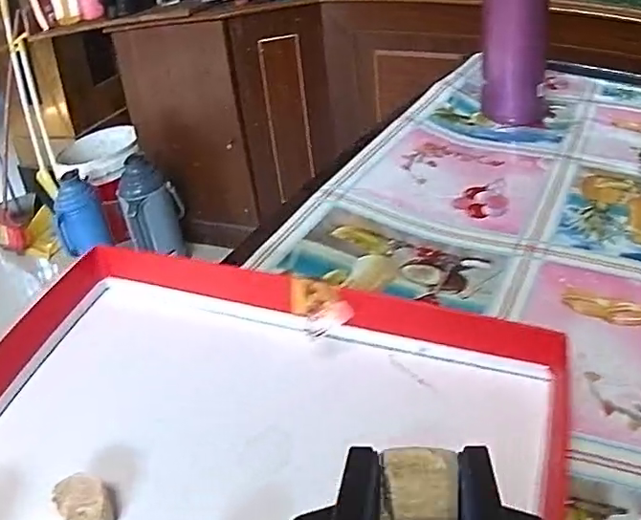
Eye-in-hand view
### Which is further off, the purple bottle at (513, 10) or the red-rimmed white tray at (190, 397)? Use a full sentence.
As for the purple bottle at (513, 10) and the red-rimmed white tray at (190, 397), the farther away is the purple bottle.

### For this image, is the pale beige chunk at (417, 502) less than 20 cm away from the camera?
Yes

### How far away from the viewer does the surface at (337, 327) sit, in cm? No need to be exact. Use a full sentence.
The depth of the surface at (337, 327) is 29 cm.

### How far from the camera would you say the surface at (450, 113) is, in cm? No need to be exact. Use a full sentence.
Measured from the camera, the surface at (450, 113) is 54 cm away.

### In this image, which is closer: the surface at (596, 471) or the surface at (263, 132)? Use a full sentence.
Checking the surface at (596, 471) against the surface at (263, 132), the one with less depth is the surface at (596, 471).

